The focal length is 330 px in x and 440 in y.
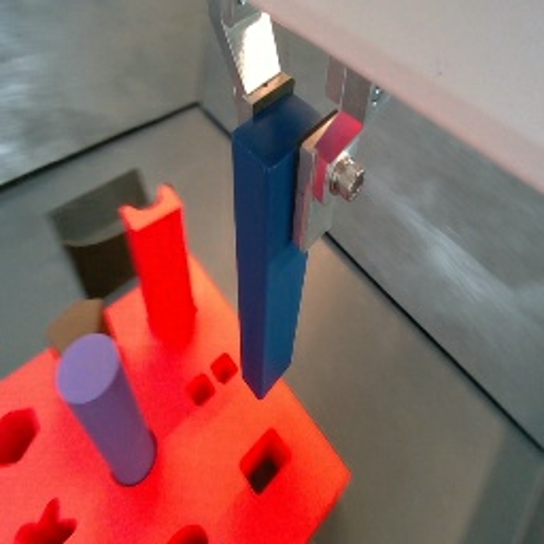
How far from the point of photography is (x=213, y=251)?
17.14 inches

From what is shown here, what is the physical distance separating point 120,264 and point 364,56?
365mm

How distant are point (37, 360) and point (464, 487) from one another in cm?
39.3

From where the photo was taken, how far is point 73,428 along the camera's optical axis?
0.262 meters

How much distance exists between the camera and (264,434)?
0.880ft

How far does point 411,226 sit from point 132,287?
34.0 cm

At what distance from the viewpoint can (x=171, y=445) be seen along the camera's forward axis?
25.9 centimetres

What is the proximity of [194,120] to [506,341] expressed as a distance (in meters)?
0.526

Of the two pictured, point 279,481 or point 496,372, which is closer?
point 279,481

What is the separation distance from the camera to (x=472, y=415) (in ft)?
1.104

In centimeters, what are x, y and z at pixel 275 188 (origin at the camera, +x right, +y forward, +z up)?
(0.4, 12.3, 2.4)

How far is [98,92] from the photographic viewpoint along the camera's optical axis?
0.534m

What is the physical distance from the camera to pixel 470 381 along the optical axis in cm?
35.6

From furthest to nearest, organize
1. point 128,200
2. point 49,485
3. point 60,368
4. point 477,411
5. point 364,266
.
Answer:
point 128,200 → point 364,266 → point 477,411 → point 49,485 → point 60,368

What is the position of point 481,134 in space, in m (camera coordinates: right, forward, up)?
(0.041, 0.063, 0.020)

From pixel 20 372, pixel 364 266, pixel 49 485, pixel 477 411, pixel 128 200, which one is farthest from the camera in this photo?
pixel 128 200

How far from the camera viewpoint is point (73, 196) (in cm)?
47.7

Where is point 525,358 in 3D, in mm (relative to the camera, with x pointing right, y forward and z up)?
(263, 333, -64)

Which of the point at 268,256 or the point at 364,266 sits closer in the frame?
the point at 268,256

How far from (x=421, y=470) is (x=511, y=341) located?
14.2 centimetres

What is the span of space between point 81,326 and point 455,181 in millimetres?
399

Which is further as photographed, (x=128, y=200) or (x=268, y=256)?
(x=128, y=200)

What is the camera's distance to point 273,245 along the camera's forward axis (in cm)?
14.1
